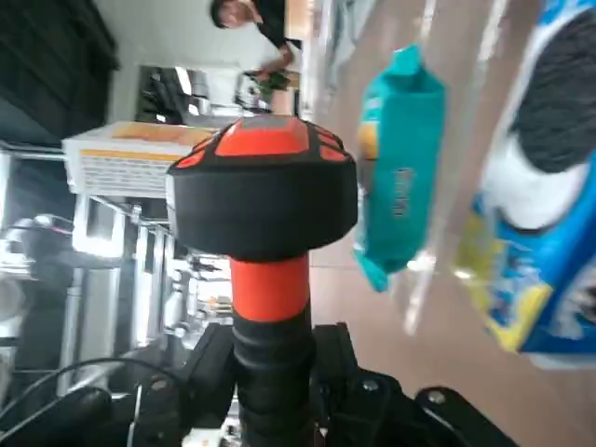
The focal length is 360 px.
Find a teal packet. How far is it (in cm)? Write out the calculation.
Position in the image: (400, 130)
Opposite edges: (376, 289), (413, 45)
Apparent size = √((413 - 376)² + (289 - 45)²) = 247 px
True size ≈ 12.0 cm
Depth = focal length × true size / apparent size = 360 × 12.0 / 247 = 17.5 cm
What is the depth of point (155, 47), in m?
5.777
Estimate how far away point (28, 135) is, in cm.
414.2
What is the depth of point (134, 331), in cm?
480.8
